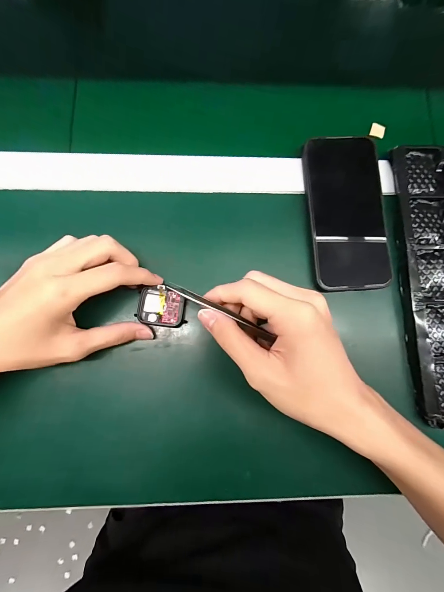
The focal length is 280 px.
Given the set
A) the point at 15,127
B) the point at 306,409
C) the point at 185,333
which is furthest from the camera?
the point at 15,127

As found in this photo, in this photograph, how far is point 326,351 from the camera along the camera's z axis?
0.193 m

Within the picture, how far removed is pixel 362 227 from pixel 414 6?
1.993 ft

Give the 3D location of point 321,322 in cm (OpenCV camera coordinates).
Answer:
(6.9, 1.8, 19.3)

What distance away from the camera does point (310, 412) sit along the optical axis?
19.5 cm

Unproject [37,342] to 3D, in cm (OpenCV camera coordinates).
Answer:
(-14.5, 3.7, 21.8)

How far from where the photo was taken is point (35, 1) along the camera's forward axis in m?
0.794

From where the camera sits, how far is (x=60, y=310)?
0.211 m

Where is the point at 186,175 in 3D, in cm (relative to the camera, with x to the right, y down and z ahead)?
(-3.7, -12.7, 29.3)

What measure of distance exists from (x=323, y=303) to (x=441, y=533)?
8.77 inches

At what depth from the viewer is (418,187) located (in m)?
0.305

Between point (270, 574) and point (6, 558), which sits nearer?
point (270, 574)

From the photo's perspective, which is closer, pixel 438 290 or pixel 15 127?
pixel 438 290

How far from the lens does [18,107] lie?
2.823 ft

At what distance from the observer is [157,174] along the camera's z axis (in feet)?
0.954

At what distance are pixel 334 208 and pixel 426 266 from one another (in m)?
0.114

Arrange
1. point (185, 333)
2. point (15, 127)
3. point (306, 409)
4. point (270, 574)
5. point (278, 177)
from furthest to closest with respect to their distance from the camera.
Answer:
point (15, 127)
point (270, 574)
point (278, 177)
point (185, 333)
point (306, 409)

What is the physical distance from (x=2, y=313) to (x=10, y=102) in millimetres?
975

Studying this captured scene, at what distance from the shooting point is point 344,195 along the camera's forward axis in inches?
10.92

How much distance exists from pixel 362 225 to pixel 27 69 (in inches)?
44.87

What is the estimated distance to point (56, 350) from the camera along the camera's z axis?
0.747 ft

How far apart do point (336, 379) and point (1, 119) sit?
1.123 metres

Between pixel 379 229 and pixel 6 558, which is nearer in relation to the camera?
pixel 379 229
